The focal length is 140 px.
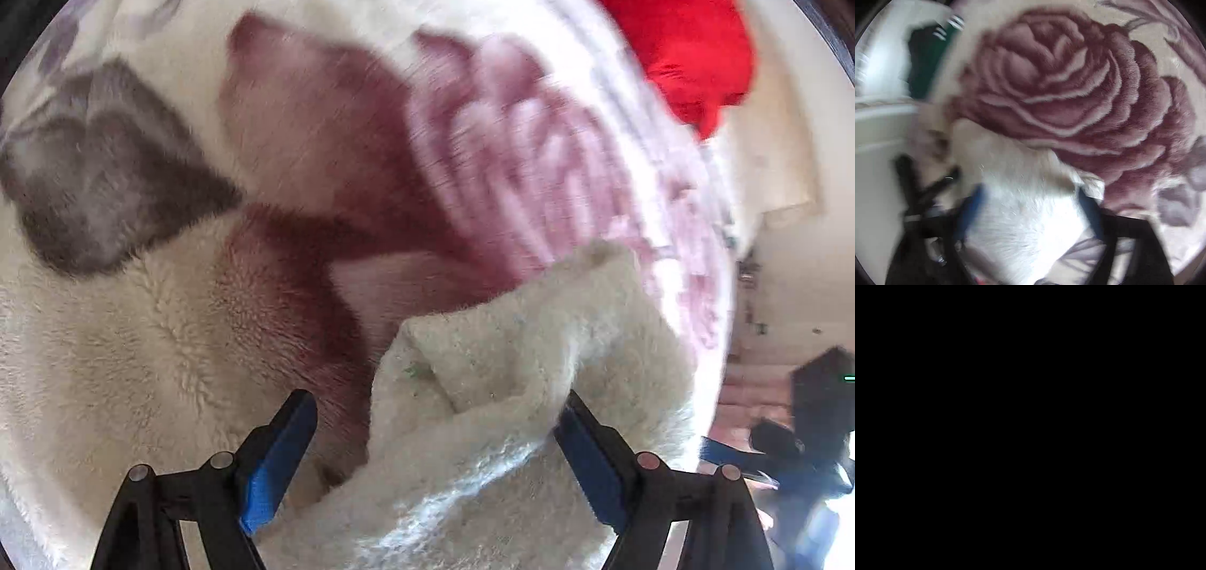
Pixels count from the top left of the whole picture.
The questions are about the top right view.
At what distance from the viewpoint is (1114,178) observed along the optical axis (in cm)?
17.4

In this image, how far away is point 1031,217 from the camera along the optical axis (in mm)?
140

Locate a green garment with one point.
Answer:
(928, 65)

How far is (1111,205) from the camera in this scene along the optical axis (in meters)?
0.182
